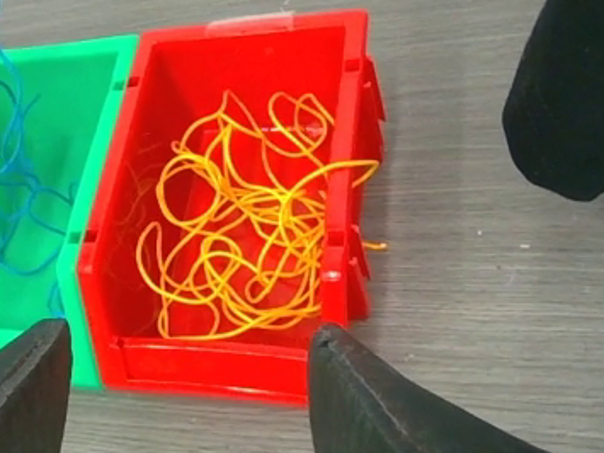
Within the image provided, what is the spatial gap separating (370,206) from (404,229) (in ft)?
0.074

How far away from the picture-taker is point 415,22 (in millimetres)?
448

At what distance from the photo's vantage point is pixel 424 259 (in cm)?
37.3

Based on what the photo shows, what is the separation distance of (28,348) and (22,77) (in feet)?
1.097

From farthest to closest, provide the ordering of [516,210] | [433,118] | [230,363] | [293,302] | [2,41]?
[2,41] → [433,118] → [516,210] → [293,302] → [230,363]

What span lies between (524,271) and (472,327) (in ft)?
0.120

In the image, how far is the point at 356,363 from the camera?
0.117 m

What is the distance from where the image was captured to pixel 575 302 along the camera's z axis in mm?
346

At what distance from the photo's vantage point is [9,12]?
0.553m

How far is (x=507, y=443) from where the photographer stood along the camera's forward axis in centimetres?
8.8

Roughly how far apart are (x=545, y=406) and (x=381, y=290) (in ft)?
0.293

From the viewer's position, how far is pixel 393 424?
9.2 cm

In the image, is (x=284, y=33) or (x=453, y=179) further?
(x=453, y=179)

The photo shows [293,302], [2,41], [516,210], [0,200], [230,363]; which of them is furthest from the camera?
[2,41]

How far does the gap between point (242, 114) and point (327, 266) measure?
0.142 metres

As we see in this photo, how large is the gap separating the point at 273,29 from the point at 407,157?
0.326 feet

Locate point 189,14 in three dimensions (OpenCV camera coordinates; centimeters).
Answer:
(-7.7, -14.4, 49.9)

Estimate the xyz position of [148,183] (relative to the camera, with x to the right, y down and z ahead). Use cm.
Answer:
(-7.9, -2.2, 37.0)

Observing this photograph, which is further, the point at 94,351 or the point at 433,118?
the point at 433,118

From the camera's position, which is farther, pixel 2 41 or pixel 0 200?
pixel 2 41

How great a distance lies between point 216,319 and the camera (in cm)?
36.3

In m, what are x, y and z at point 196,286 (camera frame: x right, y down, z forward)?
(-0.054, 0.030, 0.367)

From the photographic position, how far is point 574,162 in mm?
218
